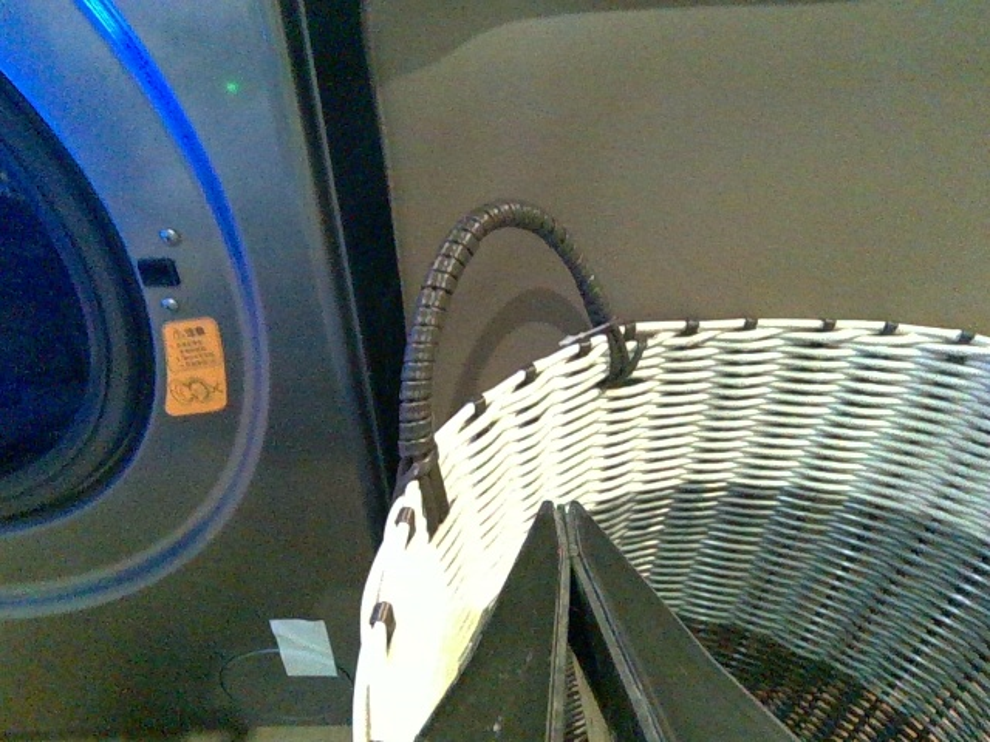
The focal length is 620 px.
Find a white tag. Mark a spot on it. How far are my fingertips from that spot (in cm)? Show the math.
Where the fingertips would meet: pixel (544, 516), depth ≈ 10.0 cm
White tag: pixel (303, 640), depth ≈ 47.3 cm
Forward = object depth - fingertip depth = 47.3 - 10.0 = 37.3 cm
Right of the fingertips ≈ -15.6 cm
Down from the fingertips ≈ 18.0 cm
Straight-line distance = √(forward² + right² + down²) = √(37.3² + (-15.6)² + 18.0²) = 44.3 cm
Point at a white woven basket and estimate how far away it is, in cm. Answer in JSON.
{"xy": [785, 470], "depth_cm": 38.9}
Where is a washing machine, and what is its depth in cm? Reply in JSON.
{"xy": [201, 305], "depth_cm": 32.0}
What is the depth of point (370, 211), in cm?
31.1
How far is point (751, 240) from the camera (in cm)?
31.8
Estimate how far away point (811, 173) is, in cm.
30.1
